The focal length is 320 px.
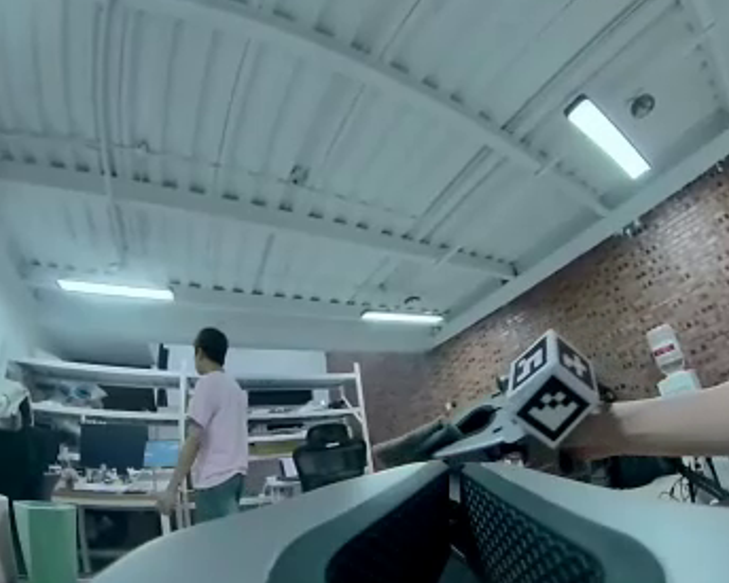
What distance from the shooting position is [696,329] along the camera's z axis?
2.255m

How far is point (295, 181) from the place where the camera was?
110.07 inches

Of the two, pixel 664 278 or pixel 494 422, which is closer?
pixel 494 422

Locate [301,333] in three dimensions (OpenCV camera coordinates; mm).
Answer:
(-980, 650, 5115)

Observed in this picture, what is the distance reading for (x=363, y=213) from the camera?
324.2cm

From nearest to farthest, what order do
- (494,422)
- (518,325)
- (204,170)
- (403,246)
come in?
(494,422), (204,170), (403,246), (518,325)

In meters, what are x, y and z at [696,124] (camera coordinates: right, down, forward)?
(3.255, -1.878, 1.941)

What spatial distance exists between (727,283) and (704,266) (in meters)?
0.331

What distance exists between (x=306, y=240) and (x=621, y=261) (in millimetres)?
3780

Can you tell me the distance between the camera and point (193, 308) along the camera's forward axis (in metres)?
4.257

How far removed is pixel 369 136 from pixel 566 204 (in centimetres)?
242.1

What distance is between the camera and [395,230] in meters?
3.523

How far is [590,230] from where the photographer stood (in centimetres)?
339.6

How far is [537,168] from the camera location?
2554mm

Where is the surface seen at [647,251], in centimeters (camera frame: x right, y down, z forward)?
(329.7, -53.8, 281.2)

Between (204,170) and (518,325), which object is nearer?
(204,170)

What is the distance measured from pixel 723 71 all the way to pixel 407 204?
3321 millimetres

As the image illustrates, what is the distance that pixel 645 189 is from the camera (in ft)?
9.055

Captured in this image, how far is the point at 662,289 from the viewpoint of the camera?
8.637 feet

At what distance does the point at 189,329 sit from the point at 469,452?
199.81 inches

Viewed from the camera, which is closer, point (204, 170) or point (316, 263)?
point (204, 170)

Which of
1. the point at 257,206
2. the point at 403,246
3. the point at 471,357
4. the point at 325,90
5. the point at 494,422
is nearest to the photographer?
the point at 494,422

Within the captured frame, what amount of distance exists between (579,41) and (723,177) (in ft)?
8.364
